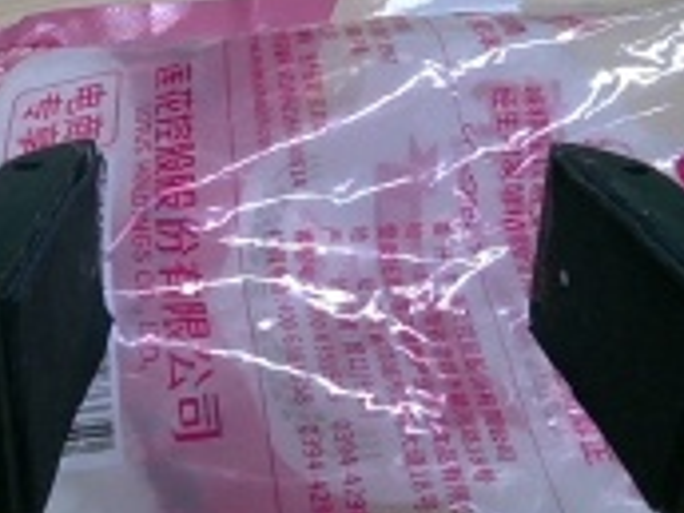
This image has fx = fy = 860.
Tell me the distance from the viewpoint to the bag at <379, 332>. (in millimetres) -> approximately 149 mm
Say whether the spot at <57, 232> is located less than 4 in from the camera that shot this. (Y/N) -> Y
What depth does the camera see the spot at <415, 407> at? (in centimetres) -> approximately 14.2 cm
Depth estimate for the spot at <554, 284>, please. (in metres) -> approximately 0.101 m
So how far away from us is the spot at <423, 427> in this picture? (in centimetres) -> approximately 14.1 cm
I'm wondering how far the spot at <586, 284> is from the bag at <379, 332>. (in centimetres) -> approximately 5.8 cm
